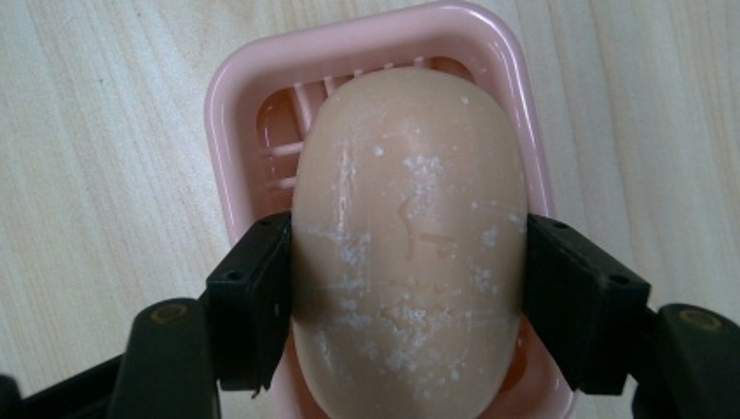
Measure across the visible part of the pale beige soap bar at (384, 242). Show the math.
Real size ≈ 4.8 cm
Opposite edges: (294, 242), (524, 242)
Apparent size = 524 - 294 = 230 px
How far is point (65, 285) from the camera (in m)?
0.13
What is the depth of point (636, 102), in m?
0.13
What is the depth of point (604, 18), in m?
0.13
